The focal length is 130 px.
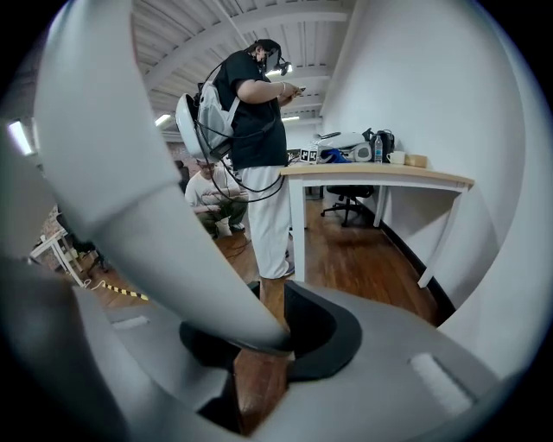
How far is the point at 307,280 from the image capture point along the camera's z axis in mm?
858

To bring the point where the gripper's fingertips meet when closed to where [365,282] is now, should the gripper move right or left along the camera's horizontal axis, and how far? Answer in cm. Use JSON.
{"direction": "right", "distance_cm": 64.4}

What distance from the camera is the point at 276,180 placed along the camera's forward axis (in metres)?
0.623

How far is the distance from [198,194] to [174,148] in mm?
5035

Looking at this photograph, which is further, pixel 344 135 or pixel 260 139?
pixel 344 135

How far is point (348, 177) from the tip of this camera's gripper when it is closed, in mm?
462

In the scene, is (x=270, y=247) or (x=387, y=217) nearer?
(x=270, y=247)

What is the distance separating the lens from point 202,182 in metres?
1.245

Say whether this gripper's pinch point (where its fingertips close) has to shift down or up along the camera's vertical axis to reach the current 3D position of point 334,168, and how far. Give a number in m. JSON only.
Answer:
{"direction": "up", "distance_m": 0.224}

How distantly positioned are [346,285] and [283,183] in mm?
784

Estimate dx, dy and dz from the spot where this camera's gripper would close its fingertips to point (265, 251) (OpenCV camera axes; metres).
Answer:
(-0.039, 0.158, 0.696)

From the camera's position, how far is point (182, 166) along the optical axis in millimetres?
2185

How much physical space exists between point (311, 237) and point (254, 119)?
117.7cm

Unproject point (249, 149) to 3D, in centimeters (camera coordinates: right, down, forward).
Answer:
(-10.7, -30.9, 54.6)

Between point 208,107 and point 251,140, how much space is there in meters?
0.268

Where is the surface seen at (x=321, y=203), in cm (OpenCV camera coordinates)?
(88.5, -26.9, 227.4)

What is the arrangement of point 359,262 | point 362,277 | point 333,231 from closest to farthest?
point 362,277
point 359,262
point 333,231

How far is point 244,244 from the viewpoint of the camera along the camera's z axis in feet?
4.479

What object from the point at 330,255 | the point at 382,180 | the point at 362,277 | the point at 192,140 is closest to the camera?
the point at 382,180

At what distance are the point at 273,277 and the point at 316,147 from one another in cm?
87.6

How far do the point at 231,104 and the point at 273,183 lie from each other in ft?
1.406

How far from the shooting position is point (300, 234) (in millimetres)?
574

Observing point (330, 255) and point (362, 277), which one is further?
point (330, 255)

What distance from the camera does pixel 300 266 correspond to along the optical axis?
0.656 meters

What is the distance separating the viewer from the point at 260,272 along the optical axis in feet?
3.041

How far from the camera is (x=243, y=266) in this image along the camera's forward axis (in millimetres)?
1066

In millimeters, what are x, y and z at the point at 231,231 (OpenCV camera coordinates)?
(-553, 181, 1671)
